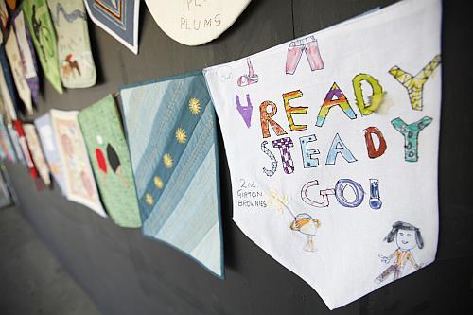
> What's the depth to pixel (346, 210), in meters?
Roughly 0.296 m.
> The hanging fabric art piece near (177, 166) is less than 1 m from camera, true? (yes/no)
Yes.
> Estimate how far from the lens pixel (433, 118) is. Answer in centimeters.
Roughly 23.6 cm.
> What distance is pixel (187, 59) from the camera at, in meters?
Roughly 0.386 m.
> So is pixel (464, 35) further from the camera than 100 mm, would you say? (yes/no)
Yes.
